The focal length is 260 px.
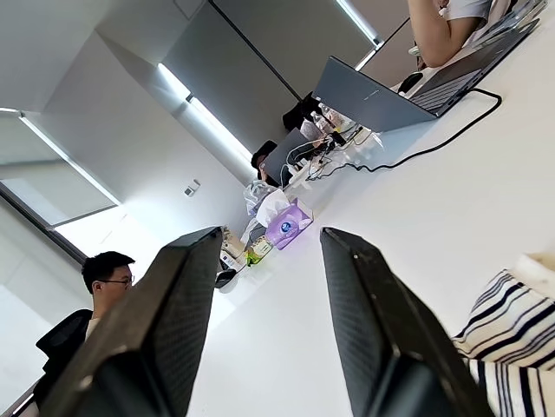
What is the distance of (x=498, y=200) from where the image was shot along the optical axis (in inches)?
9.79

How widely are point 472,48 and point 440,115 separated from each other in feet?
1.24

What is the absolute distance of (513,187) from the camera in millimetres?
245

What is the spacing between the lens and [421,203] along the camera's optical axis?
345 mm

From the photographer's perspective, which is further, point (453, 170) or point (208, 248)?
point (453, 170)

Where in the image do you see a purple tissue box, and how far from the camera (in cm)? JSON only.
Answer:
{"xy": [290, 228], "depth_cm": 66.2}

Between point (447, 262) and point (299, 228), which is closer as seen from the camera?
point (447, 262)

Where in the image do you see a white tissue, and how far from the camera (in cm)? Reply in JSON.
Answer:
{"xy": [270, 205], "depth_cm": 70.0}

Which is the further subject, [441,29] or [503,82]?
[441,29]

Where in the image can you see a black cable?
(436, 148)

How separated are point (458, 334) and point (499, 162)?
0.21m

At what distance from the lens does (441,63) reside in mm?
853

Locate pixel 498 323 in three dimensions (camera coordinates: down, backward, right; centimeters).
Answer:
(6.1, -15.9, 13.3)

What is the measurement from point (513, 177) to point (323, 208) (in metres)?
0.43

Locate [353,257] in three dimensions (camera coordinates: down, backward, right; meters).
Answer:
(0.009, -0.072, 0.020)

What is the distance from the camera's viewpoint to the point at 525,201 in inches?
8.74

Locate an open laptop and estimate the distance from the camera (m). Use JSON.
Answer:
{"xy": [372, 99], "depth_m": 0.575}

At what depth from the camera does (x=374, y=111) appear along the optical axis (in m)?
0.64

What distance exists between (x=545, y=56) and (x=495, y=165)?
0.822 feet

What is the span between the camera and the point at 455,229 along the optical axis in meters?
0.26

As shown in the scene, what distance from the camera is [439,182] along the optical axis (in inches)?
13.73
